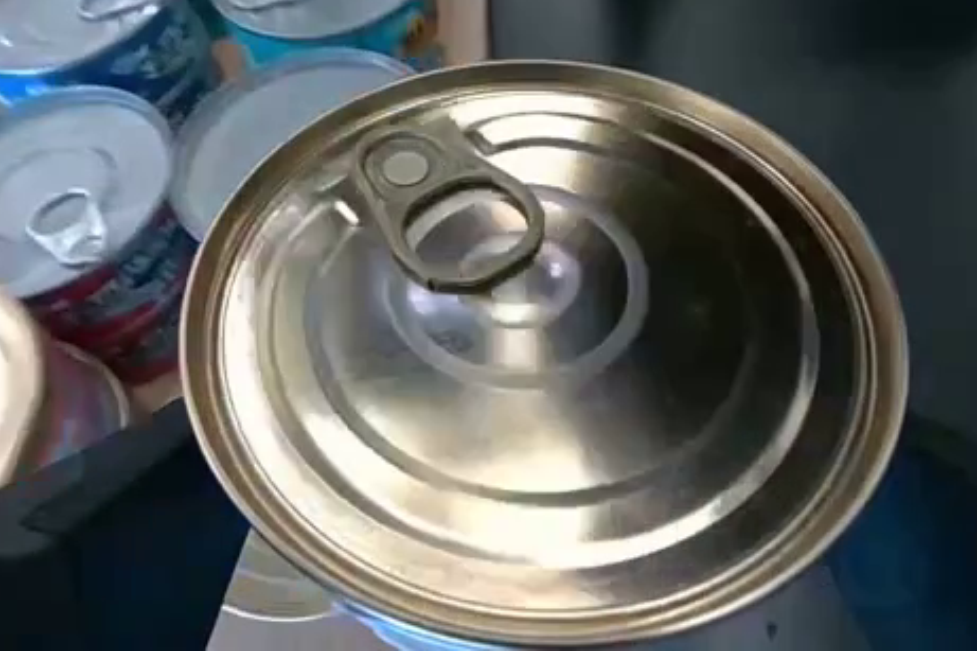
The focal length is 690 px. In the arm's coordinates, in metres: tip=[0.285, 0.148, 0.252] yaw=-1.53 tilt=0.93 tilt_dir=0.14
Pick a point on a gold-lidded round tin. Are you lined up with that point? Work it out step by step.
Gold-lidded round tin: pixel (545, 403)
Where the gripper would land if lowered straight down: (527, 395)
Offset right in the image: about 0.004 m
Offset up in the image: about -0.011 m
Image right, in the arm's axes = (cos(yaw), sin(yaw)) = (cos(-1.53), sin(-1.53)) = (0.041, -0.999)
Image up, in the arm's axes = (-sin(yaw), cos(yaw)) = (0.999, 0.041)
Move = offset right * image right + offset up * image up = 0.004 * (0.041, -0.999) + (-0.011) * (0.999, 0.041) = (-0.011, -0.004) m
Goal = tip + move = (0.285, 0.148) + (-0.011, -0.004) = (0.274, 0.144) m
Length of the move = sqrt((-0.011)^2 + (-0.004)^2) = 0.012 m
Lined up (within 0.02 m)? 0.012 < 0.02, so yes
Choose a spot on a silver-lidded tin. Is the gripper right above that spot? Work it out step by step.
Silver-lidded tin: pixel (261, 109)
Where the gripper would land if lowered straight down: (527, 395)
Offset right in the image: about -0.079 m
Offset up in the image: about 0.117 m
Image right, in the arm's axes = (cos(yaw), sin(yaw)) = (cos(-1.53), sin(-1.53)) = (0.041, -0.999)
Image up, in the arm's axes = (-sin(yaw), cos(yaw)) = (0.999, 0.041)
Move = offset right * image right + offset up * image up = -0.079 * (0.041, -0.999) + 0.117 * (0.999, 0.041) = (0.114, 0.084) m
Goal = tip + move = (0.285, 0.148) + (0.114, 0.084) = (0.399, 0.232) m
Length of the move = sqrt(0.114^2 + 0.084^2) = 0.142 m
Lined up (within 0.02 m)? 0.142 >= 0.02, so no
